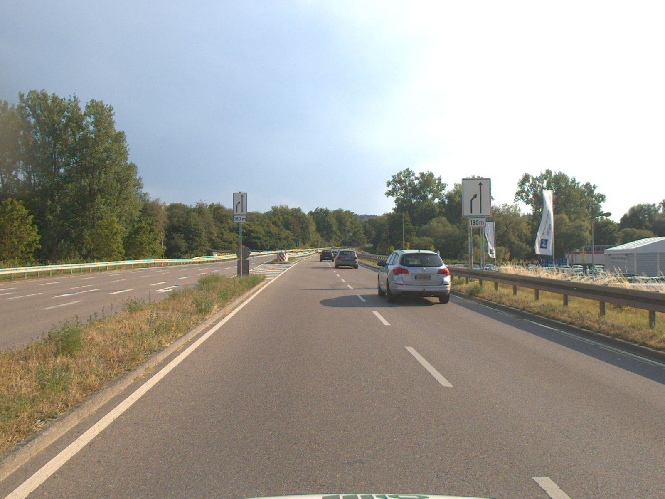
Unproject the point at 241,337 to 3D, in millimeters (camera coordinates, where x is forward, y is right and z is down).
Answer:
(11604, -1566, 1453)

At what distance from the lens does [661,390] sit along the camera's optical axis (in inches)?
293

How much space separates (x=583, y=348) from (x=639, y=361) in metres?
1.26

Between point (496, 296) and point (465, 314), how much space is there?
365cm

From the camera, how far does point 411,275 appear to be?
1795 cm

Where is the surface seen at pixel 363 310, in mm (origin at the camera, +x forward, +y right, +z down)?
(16902, 770, 1455)

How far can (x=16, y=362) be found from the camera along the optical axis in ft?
25.4

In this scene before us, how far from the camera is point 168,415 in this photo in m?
6.16

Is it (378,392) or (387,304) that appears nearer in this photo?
(378,392)

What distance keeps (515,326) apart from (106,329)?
25.5ft

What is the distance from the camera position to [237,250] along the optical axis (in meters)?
29.7

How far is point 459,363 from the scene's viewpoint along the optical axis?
9065 mm

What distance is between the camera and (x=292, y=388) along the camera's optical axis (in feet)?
24.2

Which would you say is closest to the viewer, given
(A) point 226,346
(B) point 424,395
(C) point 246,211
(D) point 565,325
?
(B) point 424,395

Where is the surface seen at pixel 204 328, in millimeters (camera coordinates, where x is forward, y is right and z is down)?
(12494, -2377, 1392)

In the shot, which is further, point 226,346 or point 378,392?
point 226,346

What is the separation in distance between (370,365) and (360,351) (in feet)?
3.97

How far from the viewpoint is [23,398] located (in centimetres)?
611

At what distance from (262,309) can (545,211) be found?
1177 inches

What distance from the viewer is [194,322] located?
12.5 m

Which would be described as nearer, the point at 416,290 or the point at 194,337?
the point at 194,337

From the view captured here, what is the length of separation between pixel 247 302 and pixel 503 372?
37.0ft

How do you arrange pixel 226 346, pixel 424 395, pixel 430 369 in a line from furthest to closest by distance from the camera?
pixel 226 346 > pixel 430 369 > pixel 424 395
